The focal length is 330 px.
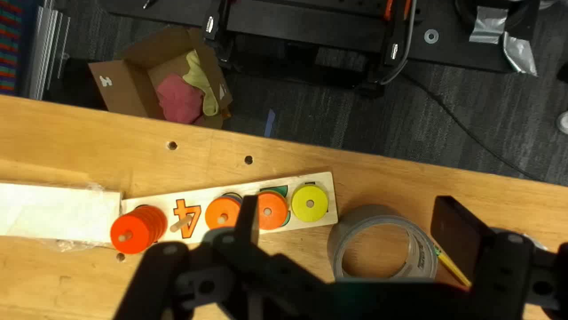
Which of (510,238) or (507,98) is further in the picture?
(507,98)

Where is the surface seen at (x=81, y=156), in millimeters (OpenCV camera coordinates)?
(-214, -5, 341)

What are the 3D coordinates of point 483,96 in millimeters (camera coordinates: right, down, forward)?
(738, -243, 1216)

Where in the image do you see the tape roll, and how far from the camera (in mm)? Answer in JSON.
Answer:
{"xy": [381, 245], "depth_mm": 338}

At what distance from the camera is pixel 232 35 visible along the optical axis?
1.610 ft

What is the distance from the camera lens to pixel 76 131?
0.340 meters

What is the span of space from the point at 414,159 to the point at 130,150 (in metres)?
1.114

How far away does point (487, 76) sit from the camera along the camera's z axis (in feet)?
3.970

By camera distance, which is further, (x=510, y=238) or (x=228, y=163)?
(x=228, y=163)

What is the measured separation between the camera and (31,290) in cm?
35.5

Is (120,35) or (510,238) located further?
(120,35)

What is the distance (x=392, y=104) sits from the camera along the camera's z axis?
1.222m

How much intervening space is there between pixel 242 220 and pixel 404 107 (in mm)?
1208

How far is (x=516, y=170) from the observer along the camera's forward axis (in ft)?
4.068

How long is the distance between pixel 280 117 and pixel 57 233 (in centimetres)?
96.6

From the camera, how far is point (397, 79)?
3.981 ft

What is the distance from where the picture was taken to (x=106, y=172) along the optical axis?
1.120 feet

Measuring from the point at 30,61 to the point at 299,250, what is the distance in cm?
132.3
